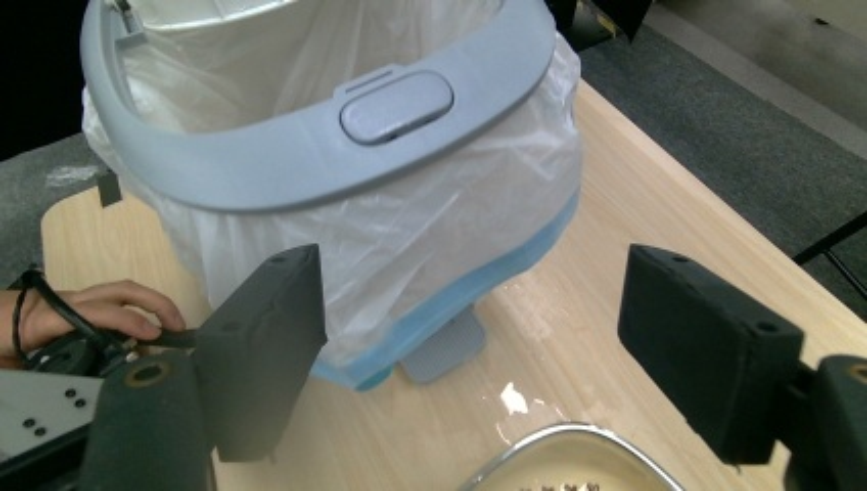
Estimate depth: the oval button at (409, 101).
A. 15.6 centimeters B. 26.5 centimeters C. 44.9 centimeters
A.
